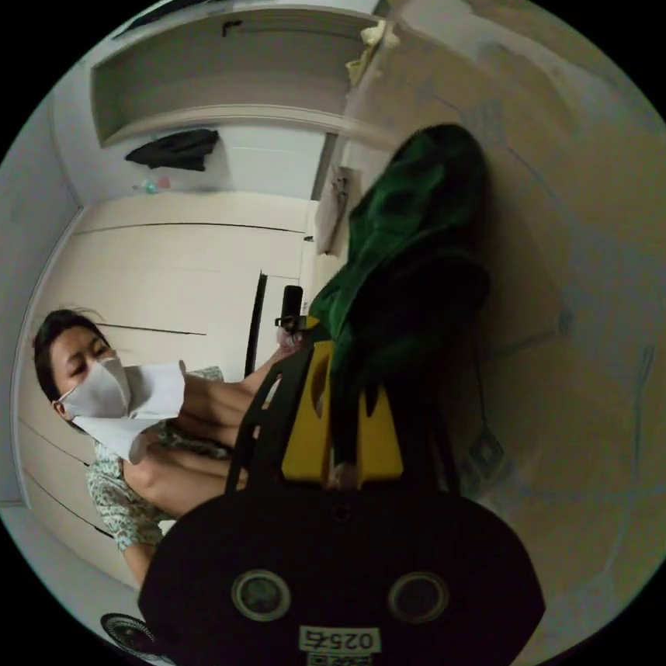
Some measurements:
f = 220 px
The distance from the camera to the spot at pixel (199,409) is 0.39 metres.
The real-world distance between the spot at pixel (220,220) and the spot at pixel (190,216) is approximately 0.31 metres.
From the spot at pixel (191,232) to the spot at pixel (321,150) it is 1.29 metres.
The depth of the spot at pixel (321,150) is 1.51 metres.
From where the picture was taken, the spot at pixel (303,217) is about 1.84 metres away.
